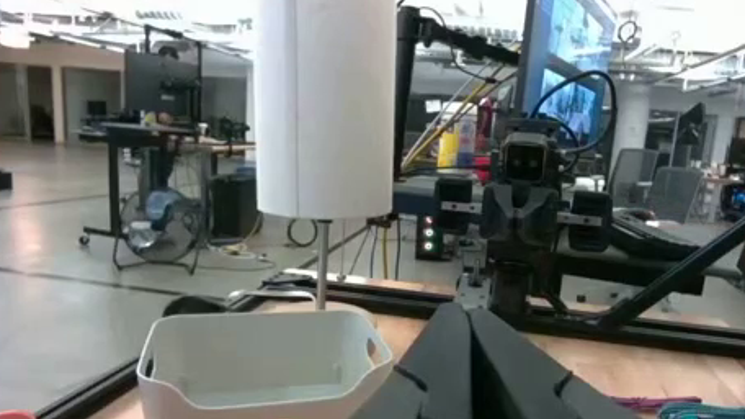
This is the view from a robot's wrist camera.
Question: How much should the hand move in the plane perpendicular to the gripper's axis to point right at the small white bin near <236, 370> in cm?
Answer: Jog 17.2 cm to the left and 20.5 cm down.

Question: what's the forward distance to the small white bin near <236, 370> from the fingertips along the gripper's pointing direction
I need it in cm.
Answer: 28.7 cm ahead.

